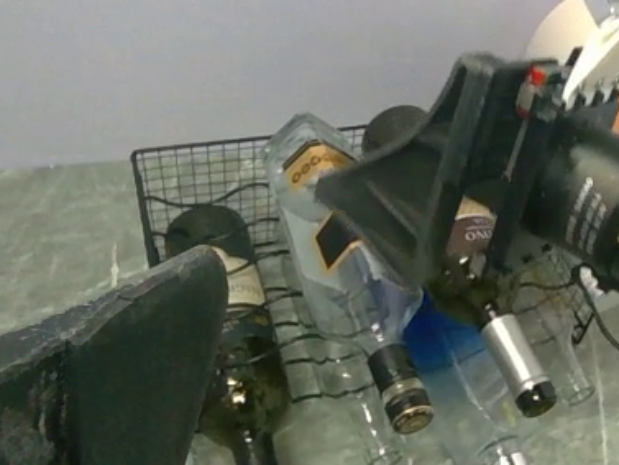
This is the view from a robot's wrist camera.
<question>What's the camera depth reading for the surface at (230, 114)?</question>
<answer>800 millimetres</answer>
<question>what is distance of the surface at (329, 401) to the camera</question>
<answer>635 millimetres</answer>
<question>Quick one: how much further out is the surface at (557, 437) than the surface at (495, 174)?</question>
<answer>330 millimetres</answer>
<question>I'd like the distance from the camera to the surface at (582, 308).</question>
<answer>700 millimetres</answer>
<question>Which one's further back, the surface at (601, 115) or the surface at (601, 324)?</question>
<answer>the surface at (601, 324)</answer>
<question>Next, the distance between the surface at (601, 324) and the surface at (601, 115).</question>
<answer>438 millimetres</answer>
